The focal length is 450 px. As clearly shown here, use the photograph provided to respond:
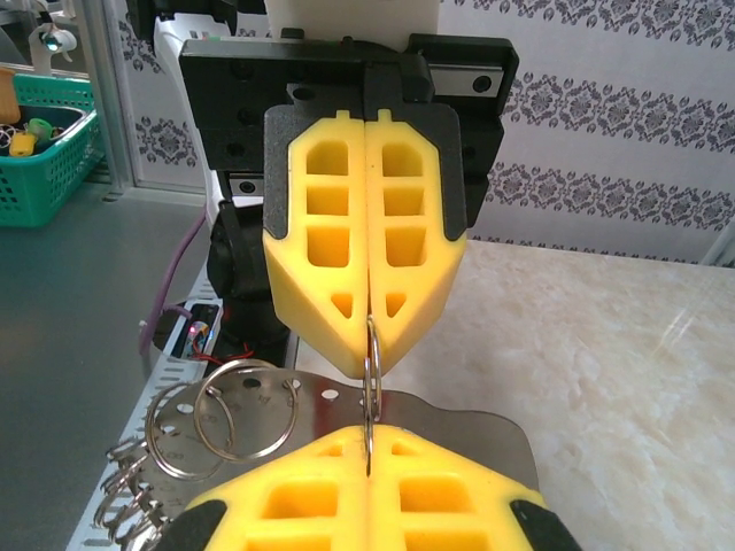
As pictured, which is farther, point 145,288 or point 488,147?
point 145,288

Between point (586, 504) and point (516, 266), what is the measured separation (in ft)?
1.166

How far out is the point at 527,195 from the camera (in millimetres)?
739

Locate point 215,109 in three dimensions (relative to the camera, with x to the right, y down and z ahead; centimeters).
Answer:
(-4.5, -5.1, 13.4)

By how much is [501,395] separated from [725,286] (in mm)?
501

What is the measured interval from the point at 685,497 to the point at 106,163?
2.800 feet

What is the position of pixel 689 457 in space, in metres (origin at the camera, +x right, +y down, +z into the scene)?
(0.303, 0.167, 0.421)

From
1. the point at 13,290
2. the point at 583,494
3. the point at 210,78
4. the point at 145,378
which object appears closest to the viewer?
the point at 210,78

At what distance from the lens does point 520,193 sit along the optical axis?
29.01 inches

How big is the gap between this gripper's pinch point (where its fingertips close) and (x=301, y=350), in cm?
37.8

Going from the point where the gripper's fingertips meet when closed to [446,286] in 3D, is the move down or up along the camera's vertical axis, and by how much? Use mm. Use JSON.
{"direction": "up", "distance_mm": 34}

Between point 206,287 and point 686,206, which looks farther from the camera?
point 686,206

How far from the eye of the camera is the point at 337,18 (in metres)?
0.133

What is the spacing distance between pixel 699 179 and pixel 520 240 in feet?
0.978

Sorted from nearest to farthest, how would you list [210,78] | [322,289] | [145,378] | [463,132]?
[322,289] < [210,78] < [463,132] < [145,378]

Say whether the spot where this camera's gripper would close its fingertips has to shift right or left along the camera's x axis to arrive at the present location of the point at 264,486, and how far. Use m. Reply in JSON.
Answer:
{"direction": "left", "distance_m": 0.017}

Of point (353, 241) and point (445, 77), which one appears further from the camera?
point (445, 77)

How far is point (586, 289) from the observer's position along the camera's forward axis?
0.632 metres

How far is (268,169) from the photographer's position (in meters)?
0.114

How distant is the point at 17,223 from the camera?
1.789 ft

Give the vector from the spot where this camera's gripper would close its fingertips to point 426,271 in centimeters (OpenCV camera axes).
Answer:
(1.3, -3.7, 1.5)

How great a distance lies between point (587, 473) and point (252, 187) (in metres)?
0.384

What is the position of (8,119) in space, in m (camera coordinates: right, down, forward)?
(-0.459, -0.205, 0.571)

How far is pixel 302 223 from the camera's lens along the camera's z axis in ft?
0.357

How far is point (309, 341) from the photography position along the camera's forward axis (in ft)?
0.386

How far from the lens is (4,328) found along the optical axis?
0.428 metres

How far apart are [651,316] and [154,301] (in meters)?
0.625
